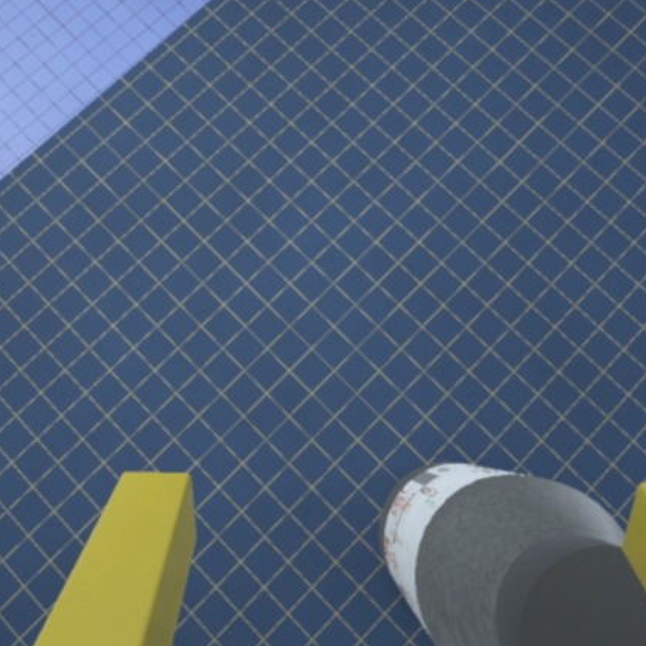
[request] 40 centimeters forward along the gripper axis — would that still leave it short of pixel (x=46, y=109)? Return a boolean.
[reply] false
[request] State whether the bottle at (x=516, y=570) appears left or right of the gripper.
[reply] right
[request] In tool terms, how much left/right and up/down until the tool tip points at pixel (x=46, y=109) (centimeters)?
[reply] 11.7 left, 2.7 up
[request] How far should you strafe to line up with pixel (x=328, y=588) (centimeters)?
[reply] 0.7 left
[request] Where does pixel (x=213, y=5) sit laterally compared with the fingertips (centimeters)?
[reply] 5.5 left
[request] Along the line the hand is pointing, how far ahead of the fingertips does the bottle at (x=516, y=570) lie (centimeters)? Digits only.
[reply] 1.8
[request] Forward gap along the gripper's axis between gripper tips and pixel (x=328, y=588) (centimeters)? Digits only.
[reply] 8.6
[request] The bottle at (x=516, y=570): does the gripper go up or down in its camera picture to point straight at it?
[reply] down
